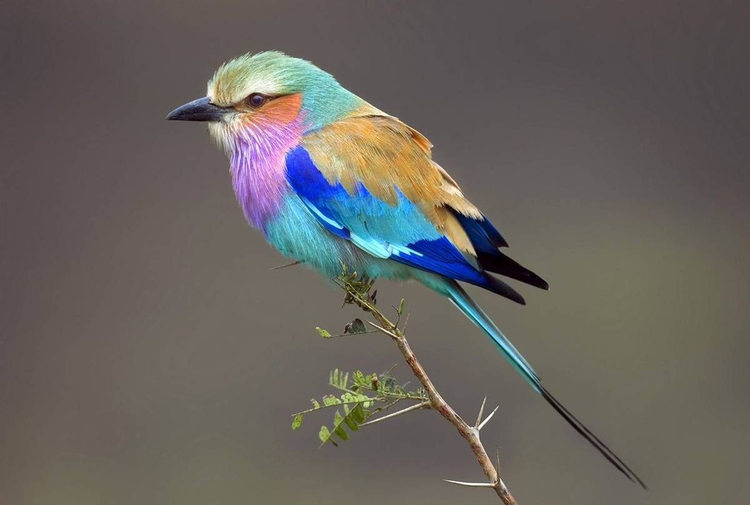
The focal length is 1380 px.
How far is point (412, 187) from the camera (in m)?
0.809
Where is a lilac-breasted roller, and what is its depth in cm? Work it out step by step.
Location: (357, 194)
Endpoints: (215, 74), (639, 479)
Span in pixels = sqrt((639 - 215)^2 + (479 - 74)^2) = 586 px
Actual span ≈ 34.5 cm
Depth = focal length * actual span / span in pixels = 1380 * 34.5 / 586 = 81.2 cm
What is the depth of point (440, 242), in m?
0.801
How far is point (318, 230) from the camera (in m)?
0.812
